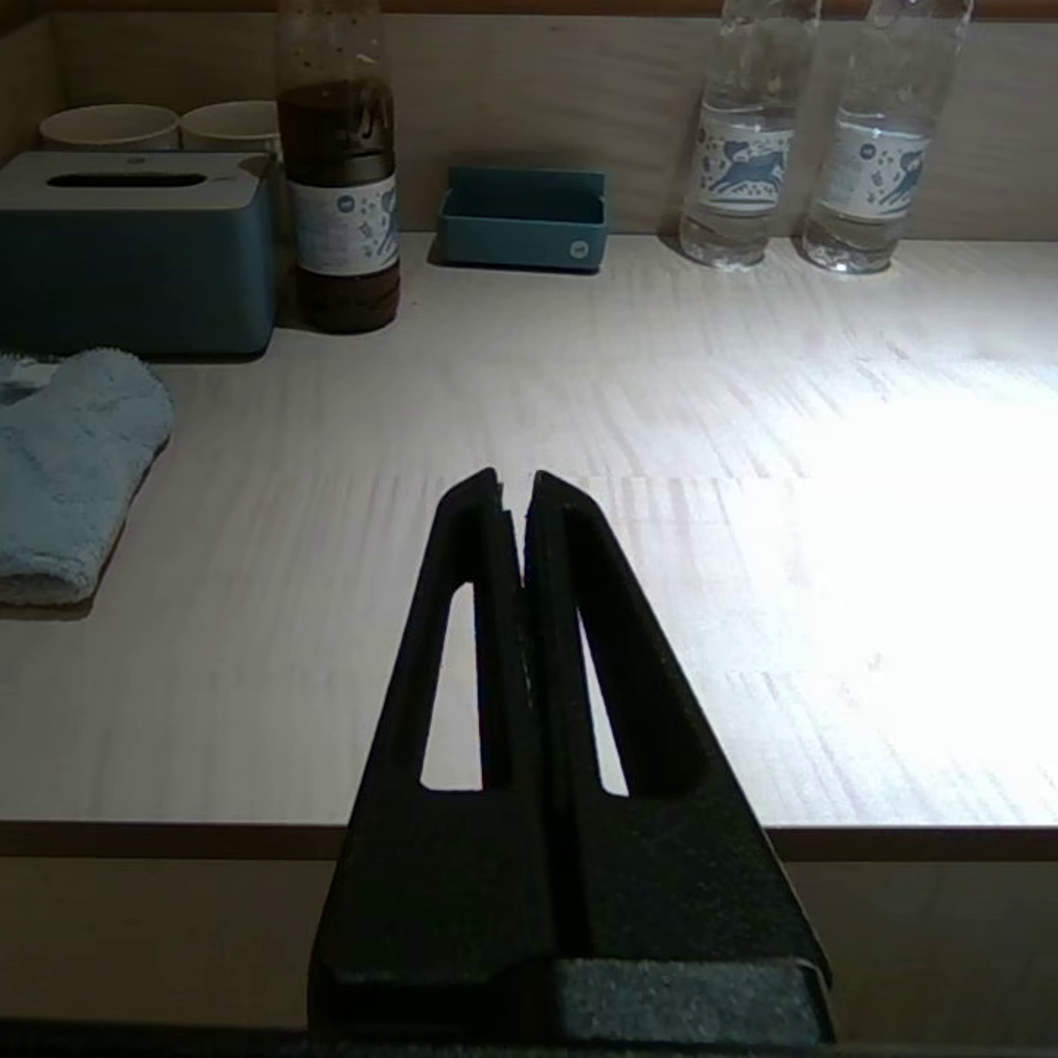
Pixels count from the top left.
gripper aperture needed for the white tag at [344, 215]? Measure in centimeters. 5.7
